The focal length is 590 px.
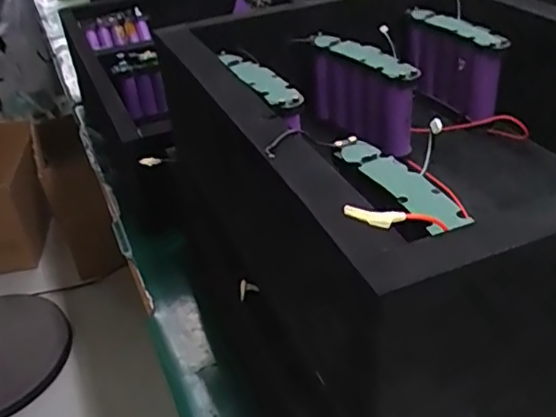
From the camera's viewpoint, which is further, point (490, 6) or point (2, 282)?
point (2, 282)

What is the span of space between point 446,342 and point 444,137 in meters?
0.28

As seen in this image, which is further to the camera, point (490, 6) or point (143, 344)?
point (143, 344)

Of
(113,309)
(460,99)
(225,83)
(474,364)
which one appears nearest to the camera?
(474,364)

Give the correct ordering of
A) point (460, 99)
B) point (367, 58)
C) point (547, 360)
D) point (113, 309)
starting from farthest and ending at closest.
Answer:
point (113, 309) > point (460, 99) > point (367, 58) > point (547, 360)

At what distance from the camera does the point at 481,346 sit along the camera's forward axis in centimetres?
24.5

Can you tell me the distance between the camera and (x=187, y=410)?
0.44 m

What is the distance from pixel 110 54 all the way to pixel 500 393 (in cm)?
60.1

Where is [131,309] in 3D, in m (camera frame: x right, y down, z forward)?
(-0.349, 0.241, 1.392)

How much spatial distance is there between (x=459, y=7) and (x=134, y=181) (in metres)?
0.34

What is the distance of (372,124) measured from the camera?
1.526ft

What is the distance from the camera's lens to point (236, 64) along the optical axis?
450 mm

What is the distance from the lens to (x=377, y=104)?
1.482ft

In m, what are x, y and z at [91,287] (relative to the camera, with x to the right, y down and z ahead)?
(-0.500, 0.210, 1.567)

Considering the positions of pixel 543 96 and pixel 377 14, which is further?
pixel 377 14

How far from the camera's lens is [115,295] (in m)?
1.47

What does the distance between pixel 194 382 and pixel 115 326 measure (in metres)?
1.00

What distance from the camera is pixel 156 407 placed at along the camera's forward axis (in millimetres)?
1506

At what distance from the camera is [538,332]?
0.846 ft

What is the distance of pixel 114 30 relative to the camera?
2.937 ft

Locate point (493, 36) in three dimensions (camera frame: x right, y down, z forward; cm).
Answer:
(16.9, -13.5, 46.0)

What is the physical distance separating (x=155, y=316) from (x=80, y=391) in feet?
3.39

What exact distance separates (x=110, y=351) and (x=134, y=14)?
2.726 ft
